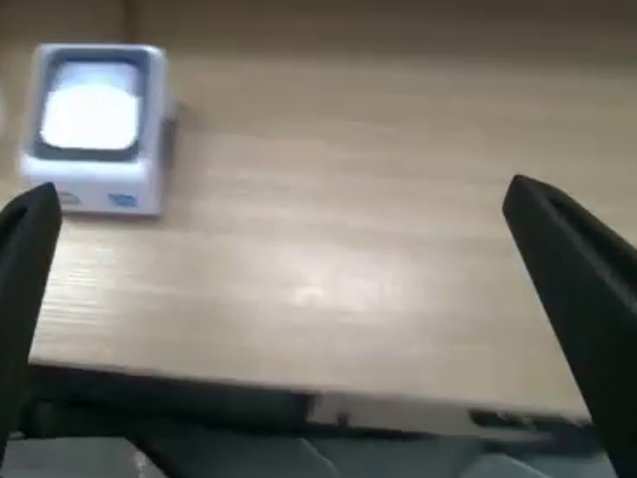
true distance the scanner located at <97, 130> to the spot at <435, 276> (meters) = 0.259
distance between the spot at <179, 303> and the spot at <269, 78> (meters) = 0.208
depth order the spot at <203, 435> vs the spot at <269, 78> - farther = spot at <203, 435>
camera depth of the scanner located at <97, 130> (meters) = 0.374
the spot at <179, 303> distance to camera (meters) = 0.395
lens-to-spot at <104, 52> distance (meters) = 0.386
